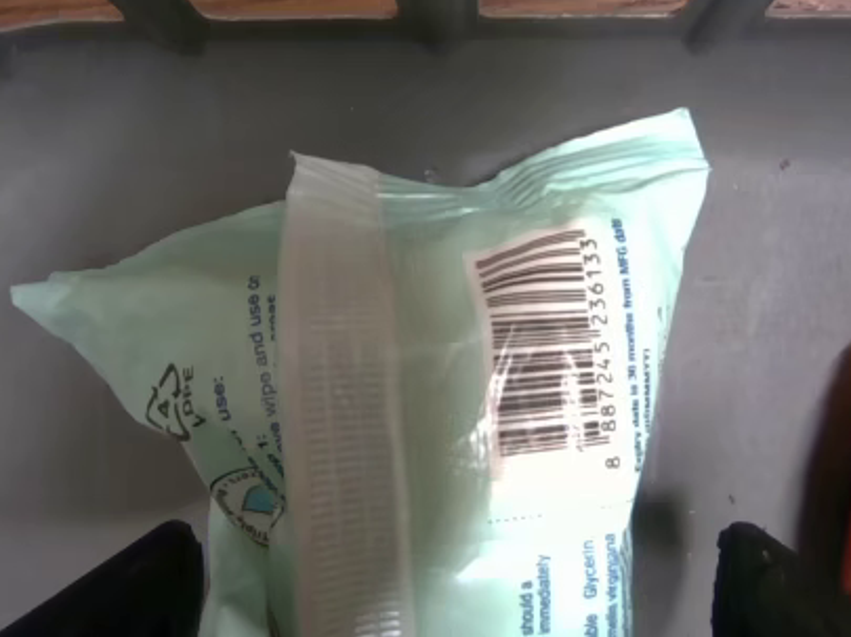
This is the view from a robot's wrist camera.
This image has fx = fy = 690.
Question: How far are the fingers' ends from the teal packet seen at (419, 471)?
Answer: Estimated at 35 mm.

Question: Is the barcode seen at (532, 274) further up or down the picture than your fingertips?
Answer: In the picture, the barcode seen at (532, 274) appears further up.

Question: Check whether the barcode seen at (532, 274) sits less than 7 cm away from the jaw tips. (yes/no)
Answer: Yes.

